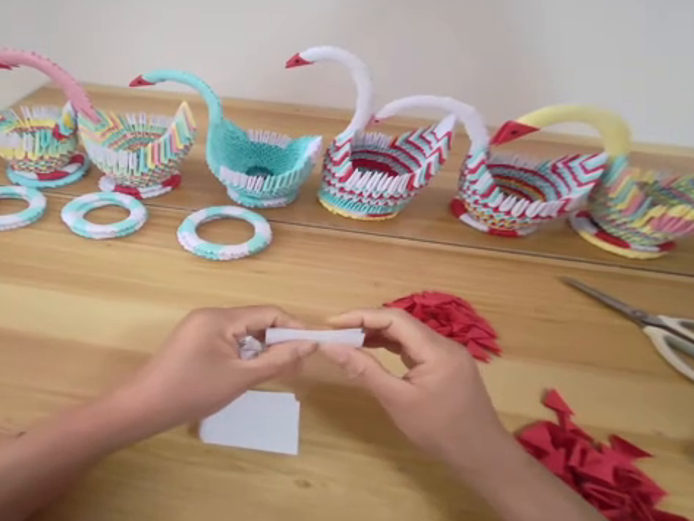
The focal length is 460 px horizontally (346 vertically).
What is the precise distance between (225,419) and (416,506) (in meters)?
0.135

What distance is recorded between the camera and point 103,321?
0.371 meters

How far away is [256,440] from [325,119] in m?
0.609

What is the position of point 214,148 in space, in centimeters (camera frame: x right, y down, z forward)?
(-14.3, -16.2, 47.2)

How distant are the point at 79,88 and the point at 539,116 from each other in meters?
0.467

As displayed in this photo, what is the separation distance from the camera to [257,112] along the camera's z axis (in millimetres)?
684

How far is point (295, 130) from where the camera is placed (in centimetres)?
73.0

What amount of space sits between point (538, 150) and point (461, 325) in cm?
35.4

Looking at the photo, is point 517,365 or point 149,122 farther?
point 149,122

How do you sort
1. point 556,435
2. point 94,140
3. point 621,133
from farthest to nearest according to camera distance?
point 621,133 > point 94,140 > point 556,435

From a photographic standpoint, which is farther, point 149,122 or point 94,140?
point 149,122

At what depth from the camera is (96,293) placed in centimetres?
38.6

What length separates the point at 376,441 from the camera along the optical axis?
37.0 centimetres

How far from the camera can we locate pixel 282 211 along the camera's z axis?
1.919ft

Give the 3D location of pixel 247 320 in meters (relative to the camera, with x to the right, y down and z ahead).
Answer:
(-0.061, 0.047, 0.281)

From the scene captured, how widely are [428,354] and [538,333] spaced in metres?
0.222

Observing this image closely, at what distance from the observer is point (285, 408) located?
1.124 feet

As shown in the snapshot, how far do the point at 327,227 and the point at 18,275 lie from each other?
33.6 centimetres

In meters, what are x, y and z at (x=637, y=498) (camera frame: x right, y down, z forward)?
(0.176, 0.197, 0.387)

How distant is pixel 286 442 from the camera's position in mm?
323

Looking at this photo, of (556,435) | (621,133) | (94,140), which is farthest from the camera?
(621,133)

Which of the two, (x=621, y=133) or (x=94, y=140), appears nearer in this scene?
(x=94, y=140)

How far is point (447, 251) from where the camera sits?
0.553m
